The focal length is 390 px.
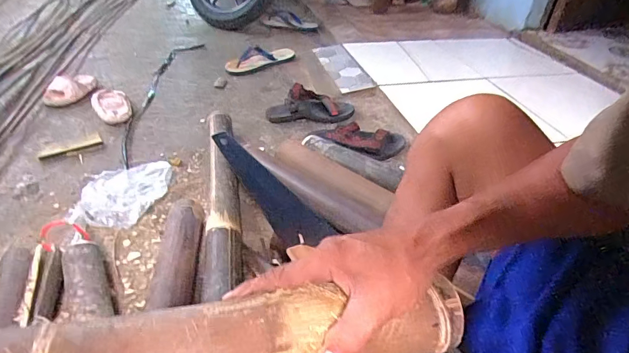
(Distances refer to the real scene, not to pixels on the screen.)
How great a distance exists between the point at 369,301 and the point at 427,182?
0.782 feet

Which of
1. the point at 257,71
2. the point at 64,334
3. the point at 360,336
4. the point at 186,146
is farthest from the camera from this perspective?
the point at 257,71

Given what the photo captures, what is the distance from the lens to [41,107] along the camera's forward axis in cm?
111.4

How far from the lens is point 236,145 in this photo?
856 millimetres

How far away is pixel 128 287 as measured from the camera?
69.6cm

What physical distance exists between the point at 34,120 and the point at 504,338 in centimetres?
118.8

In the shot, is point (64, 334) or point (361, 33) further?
point (361, 33)

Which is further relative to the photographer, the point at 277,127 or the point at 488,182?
the point at 277,127

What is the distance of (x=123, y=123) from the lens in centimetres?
106.8

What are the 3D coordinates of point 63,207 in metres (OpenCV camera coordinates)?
(-0.536, 0.066, 0.842)

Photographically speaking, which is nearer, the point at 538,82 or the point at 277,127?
the point at 277,127

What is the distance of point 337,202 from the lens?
2.605 ft

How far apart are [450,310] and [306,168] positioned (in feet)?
1.91

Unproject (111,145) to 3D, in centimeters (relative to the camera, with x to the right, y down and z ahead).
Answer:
(-51.5, -8.0, 99.8)

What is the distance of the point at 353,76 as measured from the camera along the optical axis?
1.33 m

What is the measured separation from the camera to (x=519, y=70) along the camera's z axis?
1.52m

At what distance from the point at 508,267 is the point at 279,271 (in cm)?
26.4

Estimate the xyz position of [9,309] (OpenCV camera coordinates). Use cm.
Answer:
(-47.8, 20.9, 61.9)

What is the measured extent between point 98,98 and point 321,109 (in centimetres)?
64.3

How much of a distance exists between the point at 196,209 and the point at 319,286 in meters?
0.53

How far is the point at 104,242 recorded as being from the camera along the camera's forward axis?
0.76 metres

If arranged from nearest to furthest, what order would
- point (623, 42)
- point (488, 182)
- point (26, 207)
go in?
point (488, 182) → point (26, 207) → point (623, 42)

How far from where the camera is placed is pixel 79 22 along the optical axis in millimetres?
1606
